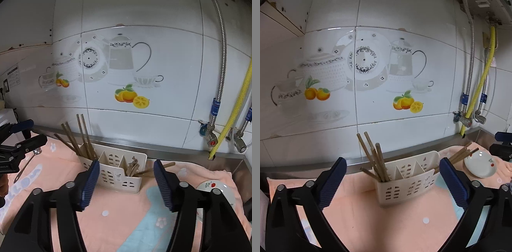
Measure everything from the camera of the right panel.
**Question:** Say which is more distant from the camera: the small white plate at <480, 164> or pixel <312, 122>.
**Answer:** Seen from the camera, of the small white plate at <480, 164> and pixel <312, 122> the further one is the small white plate at <480, 164>.

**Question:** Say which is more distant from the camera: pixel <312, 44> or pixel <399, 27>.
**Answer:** Seen from the camera, of pixel <312, 44> and pixel <399, 27> the further one is pixel <399, 27>.

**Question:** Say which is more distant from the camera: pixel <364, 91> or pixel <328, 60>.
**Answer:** Seen from the camera, of pixel <364, 91> and pixel <328, 60> the further one is pixel <364, 91>.

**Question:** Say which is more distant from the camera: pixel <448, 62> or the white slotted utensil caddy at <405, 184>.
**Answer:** Seen from the camera, of pixel <448, 62> and the white slotted utensil caddy at <405, 184> the further one is pixel <448, 62>.

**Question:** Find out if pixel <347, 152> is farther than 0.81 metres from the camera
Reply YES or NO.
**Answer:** NO

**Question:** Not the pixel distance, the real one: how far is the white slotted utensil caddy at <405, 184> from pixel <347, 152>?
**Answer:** The white slotted utensil caddy at <405, 184> and pixel <347, 152> sit about 0.185 metres from each other.

